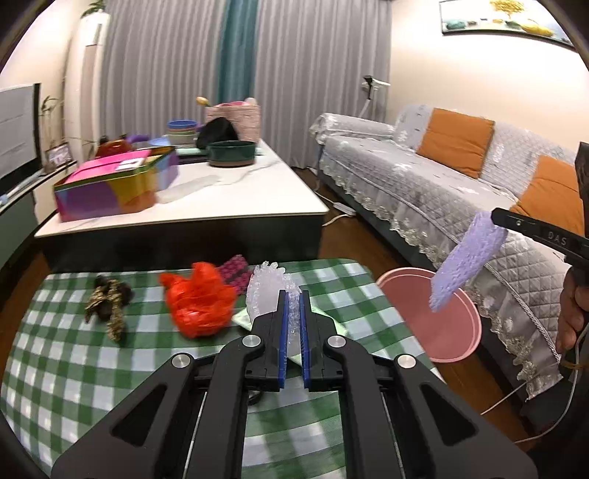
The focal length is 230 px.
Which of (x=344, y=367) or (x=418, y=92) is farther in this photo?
(x=418, y=92)

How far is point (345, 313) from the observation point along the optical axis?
0.308 m

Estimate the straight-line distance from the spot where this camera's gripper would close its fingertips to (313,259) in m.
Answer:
0.282

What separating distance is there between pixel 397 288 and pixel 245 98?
6.494 ft

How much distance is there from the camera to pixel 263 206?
0.357 meters

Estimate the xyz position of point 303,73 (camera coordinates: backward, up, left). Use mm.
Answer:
(-1712, 1574, -87)

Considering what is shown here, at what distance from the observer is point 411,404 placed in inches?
1.69

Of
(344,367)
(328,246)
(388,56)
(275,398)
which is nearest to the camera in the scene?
(344,367)

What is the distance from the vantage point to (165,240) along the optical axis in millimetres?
313

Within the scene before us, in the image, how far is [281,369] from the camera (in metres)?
0.066

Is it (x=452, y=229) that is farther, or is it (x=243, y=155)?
(x=452, y=229)

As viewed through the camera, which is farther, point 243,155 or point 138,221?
point 243,155

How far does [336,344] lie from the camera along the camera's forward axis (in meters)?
0.073

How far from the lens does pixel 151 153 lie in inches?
17.16

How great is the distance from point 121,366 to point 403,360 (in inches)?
11.90

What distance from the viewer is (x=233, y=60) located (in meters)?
1.436

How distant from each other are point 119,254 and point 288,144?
2037 millimetres

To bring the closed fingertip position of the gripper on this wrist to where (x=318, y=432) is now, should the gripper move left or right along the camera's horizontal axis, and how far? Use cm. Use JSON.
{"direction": "right", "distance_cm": 2.4}

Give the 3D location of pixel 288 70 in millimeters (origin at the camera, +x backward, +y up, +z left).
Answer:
(-1673, 1574, 54)

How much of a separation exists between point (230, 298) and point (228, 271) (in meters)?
0.065

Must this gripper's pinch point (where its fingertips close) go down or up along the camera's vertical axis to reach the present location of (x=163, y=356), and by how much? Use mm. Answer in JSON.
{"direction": "down", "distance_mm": 107}

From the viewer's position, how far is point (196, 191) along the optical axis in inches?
15.81

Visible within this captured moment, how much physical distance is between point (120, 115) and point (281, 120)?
1593 mm

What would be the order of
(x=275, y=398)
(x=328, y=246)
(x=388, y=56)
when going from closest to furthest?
(x=275, y=398), (x=328, y=246), (x=388, y=56)

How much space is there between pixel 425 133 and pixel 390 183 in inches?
28.78

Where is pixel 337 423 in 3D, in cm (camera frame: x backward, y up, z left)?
(-17.3, -18.8, -4.4)

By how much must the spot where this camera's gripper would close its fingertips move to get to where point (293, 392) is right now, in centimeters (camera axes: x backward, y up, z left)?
(-7.5, -12.9, 0.1)
